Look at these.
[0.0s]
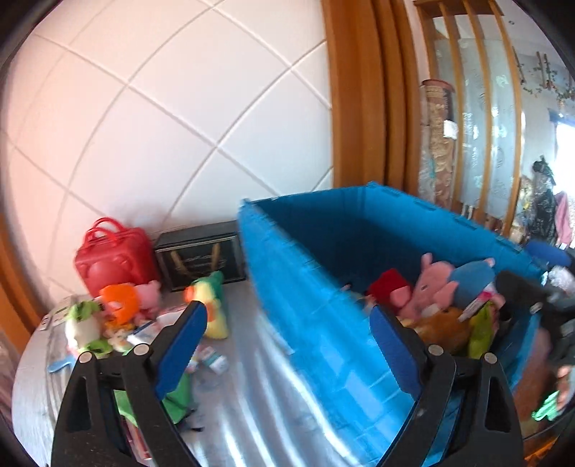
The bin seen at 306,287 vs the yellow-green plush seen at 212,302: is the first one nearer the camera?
yes
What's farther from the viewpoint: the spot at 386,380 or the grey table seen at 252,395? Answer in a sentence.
In terms of distance to the camera, between the spot at 386,380 and the grey table seen at 252,395 the larger belongs to the grey table seen at 252,395.
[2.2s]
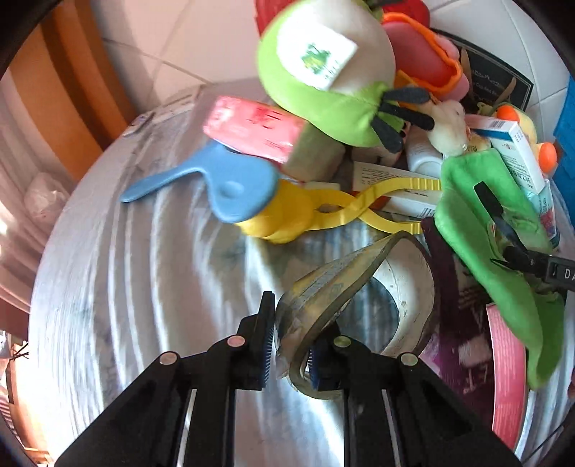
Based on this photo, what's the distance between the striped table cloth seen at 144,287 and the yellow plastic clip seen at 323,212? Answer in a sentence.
The segment joining the striped table cloth seen at 144,287 and the yellow plastic clip seen at 323,212 has a length of 180 millimeters.
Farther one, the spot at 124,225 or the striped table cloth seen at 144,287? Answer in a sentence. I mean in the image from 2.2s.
Seen from the camera, of the spot at 124,225 and the striped table cloth seen at 144,287 the further one is the spot at 124,225.
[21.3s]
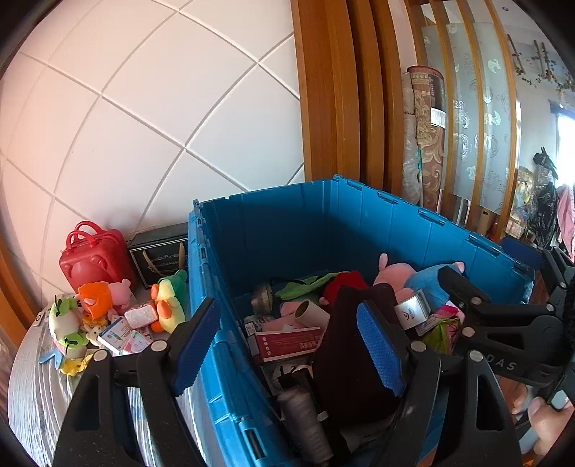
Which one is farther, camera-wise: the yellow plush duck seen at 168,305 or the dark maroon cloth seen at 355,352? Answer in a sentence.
Of the yellow plush duck seen at 168,305 and the dark maroon cloth seen at 355,352, the more remote from the camera is the yellow plush duck.
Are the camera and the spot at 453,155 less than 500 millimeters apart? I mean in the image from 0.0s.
no
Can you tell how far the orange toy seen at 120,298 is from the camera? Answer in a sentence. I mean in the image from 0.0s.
The range from the camera to the orange toy seen at 120,298 is 416 millimeters.
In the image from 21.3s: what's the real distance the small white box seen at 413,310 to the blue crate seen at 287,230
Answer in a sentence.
The vector from the small white box seen at 413,310 to the blue crate seen at 287,230 has a length of 427 millimeters.
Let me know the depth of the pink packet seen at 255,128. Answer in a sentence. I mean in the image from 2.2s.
The estimated depth of the pink packet seen at 255,128 from the camera is 162 millimeters.
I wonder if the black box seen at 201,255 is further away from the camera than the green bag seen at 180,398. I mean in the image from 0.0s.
yes
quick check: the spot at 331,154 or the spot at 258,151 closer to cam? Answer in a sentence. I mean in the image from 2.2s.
The nearer to the camera, of the spot at 331,154 and the spot at 258,151, is the spot at 258,151.
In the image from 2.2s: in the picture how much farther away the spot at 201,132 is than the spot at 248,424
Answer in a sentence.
Along the depth axis, the spot at 201,132 lies beyond the spot at 248,424 by 191 millimeters.
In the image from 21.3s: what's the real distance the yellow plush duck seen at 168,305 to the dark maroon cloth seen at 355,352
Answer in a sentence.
The distance from the yellow plush duck seen at 168,305 to the dark maroon cloth seen at 355,352 is 450 millimeters.
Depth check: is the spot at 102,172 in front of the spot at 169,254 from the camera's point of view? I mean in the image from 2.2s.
no
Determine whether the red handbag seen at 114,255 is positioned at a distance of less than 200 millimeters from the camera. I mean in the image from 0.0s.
no
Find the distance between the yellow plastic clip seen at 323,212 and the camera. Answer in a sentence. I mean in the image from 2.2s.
The image puts the yellow plastic clip seen at 323,212 at a depth of 183 millimeters.
